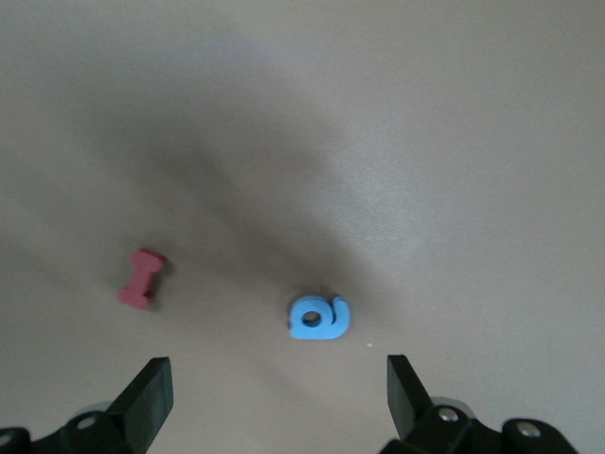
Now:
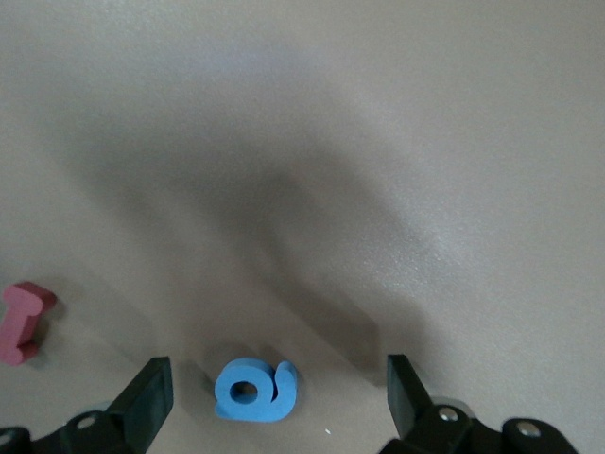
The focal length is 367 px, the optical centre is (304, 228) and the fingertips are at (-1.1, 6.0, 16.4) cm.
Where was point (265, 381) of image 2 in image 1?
[326, 310]
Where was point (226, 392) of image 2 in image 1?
[299, 319]
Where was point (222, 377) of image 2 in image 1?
[295, 309]
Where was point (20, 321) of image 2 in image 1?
[144, 276]
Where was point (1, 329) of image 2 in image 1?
[131, 282]
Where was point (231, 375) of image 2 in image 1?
[301, 307]
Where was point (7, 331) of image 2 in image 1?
[135, 283]
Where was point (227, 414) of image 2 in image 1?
[300, 335]
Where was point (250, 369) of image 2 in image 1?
[315, 302]
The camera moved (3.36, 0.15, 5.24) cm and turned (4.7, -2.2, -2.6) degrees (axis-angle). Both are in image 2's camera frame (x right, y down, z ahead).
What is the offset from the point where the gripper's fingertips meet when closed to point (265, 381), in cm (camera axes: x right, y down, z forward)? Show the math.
Same point in image 1: (326, 310)
Lens distortion: small
With the camera's turn undone = (326, 310) rotated by (-4.7, 2.2, 2.6) degrees = (336, 344)
Disparity in x = 336 - 265 = 71 px
Pixels from centre = 336 - 304 = 32 px
Depth = (focal length * move right - pixels from centre * move ahead) / disparity = (367 * 3.36 - 32 * 5.24) / 71 = (1233.12 - 167.68) / 71 = 1065.44 / 71 = 15.0 cm
Right of the camera = (x - centre x) * depth / focal length = (265 - 304) * 15.0 / 367 = -1.6 cm
Down from the camera = (y - centre y) * depth / focal length = (381 - 228) * 15.0 / 367 = 6.3 cm
From the fingertips = (right, down, depth) - fingertips = (-1.6, 6.3, 15.0) - (-1.1, 6.0, 16.4) = (-0.5, 0.3, -1.4) cm
If I closed now, would that point be between the fingertips? yes
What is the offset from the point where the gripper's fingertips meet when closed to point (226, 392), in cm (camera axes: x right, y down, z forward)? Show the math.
Same point in image 1: (299, 319)
Lens distortion: small
With the camera's turn undone = (299, 319) rotated by (-4.7, 2.2, 2.6) degrees = (308, 352)
Disparity in x = 308 - 226 = 82 px
Pixels from centre = 308 - 304 = 4 px
Depth = (focal length * move right - pixels from centre * move ahead) / disparity = (367 * 3.36 - 4 * 5.24) / 82 = (1233.12 - 20.96) / 82 = 1212.16 / 82 = 14.8 cm
Right of the camera = (x - centre x) * depth / focal length = (226 - 304) * 14.8 / 367 = -3.1 cm
Down from the camera = (y - centre y) * depth / focal length = (392 - 228) * 14.8 / 367 = 6.6 cm
From the fingertips = (right, down, depth) - fingertips = (-3.1, 6.6, 14.8) - (-1.1, 6.0, 16.4) = (-2.0, 0.6, -1.6) cm
If I closed now, would that point be between the fingertips? maybe
